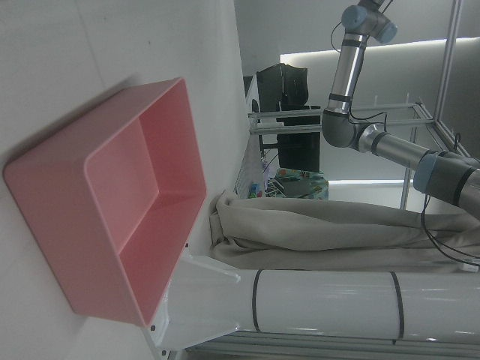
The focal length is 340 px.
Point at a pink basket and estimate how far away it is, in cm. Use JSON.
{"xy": [44, 225], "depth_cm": 36.7}
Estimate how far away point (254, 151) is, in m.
1.986
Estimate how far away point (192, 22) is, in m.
0.952
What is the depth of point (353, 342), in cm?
75.1
